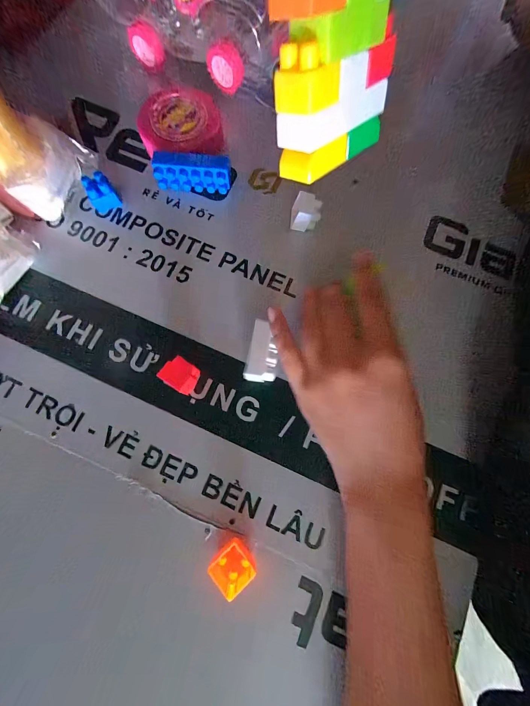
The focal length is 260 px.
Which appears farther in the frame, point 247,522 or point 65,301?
point 65,301

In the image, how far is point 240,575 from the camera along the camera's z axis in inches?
6.14

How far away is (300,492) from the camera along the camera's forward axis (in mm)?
174

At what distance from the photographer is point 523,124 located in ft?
0.883

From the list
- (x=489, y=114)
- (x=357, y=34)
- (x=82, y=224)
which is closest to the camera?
(x=357, y=34)

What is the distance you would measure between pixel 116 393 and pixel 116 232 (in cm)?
13.0

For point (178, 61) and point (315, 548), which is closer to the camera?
point (315, 548)

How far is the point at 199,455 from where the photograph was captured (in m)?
0.178

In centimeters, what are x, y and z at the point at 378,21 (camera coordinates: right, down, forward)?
(4.5, -13.2, 10.5)

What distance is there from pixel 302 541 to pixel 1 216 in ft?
0.960

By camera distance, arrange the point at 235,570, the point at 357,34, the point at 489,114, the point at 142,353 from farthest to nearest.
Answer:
the point at 489,114, the point at 142,353, the point at 235,570, the point at 357,34

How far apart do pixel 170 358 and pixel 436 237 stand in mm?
233

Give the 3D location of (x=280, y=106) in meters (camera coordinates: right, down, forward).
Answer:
(0.007, -0.103, 0.110)

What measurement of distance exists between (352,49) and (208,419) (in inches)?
7.76

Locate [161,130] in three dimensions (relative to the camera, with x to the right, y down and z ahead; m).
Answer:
(-0.084, -0.180, 0.214)

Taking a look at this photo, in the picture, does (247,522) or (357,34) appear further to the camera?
(247,522)

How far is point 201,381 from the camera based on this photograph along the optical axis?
0.189m

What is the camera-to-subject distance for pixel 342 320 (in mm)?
158

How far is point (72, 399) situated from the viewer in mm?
185

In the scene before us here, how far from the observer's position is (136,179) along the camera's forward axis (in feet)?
0.732

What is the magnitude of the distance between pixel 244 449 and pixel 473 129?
39.7cm

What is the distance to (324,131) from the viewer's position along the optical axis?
11.4cm

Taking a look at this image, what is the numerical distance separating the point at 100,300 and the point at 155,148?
12.9 centimetres
